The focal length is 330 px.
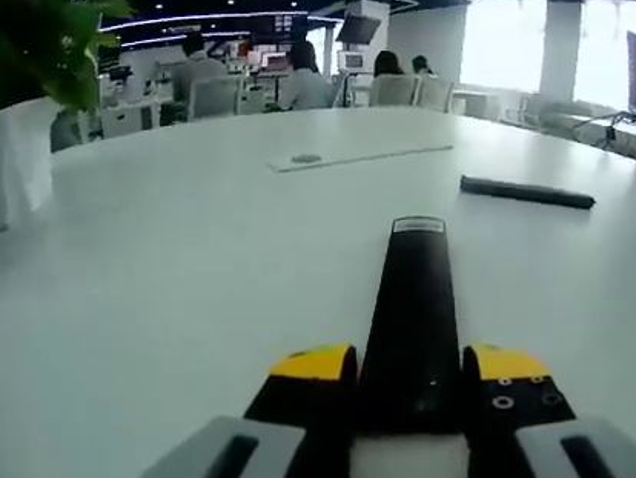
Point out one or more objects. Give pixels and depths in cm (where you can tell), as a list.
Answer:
- slim dark laser pointer (526, 194): 26.7 cm
- black remote (412, 309): 13.0 cm
- white pot (2, 163)
- flat grey strip (358, 156): 42.7 cm
- white table (166, 295): 17.6 cm

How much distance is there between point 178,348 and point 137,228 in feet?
0.52

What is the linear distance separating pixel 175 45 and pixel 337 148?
653.7 centimetres

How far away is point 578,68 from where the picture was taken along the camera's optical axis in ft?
9.13

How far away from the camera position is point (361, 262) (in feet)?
0.65

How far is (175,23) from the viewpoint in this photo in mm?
4807

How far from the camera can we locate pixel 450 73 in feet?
15.06

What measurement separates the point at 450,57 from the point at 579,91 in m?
2.34

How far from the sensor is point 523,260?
181 millimetres

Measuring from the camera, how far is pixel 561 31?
110.00 inches

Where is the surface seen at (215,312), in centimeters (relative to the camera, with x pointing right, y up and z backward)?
(-5.6, -3.9, -16.3)

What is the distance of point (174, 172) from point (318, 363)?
0.38 meters

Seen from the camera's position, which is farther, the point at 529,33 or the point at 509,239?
the point at 529,33

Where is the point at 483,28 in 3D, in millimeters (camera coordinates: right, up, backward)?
(2461, 3385, -3859)

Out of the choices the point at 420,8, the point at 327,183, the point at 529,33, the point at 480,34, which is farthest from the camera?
the point at 420,8

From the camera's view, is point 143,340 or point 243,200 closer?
point 143,340

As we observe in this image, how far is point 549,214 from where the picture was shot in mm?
238

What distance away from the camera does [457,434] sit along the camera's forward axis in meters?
0.09
